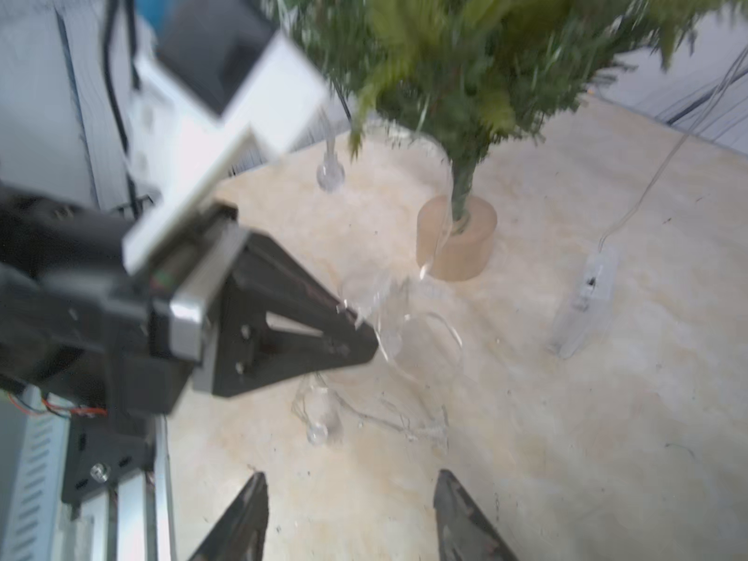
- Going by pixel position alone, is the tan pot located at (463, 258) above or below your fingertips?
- Above
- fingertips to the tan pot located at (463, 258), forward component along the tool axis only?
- 23.3 cm
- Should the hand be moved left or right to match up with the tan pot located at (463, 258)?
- Right
